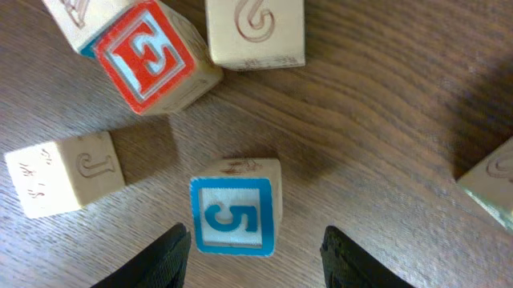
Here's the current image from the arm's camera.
Input: Splitting the picture with one vertical line so the red-marked block at column 152, row 54 and the blue-marked cube at column 236, row 189 land on different sides, which side gets the blue-marked cube at column 236, row 189: right or left?
Output: Right
Input: Nudge the red-marked block at column 152, row 54 a little leftward in the picture: are the pale wooden block at column 65, row 171 and the red-marked block at column 152, row 54 then further apart or closer together?
Output: Closer together
Input: If a robot used the pale wooden block at column 65, row 171's position as its estimate of where the blue-marked cube at column 236, row 189 is, which way would that estimate be off in the image, right or left?
Output: Left
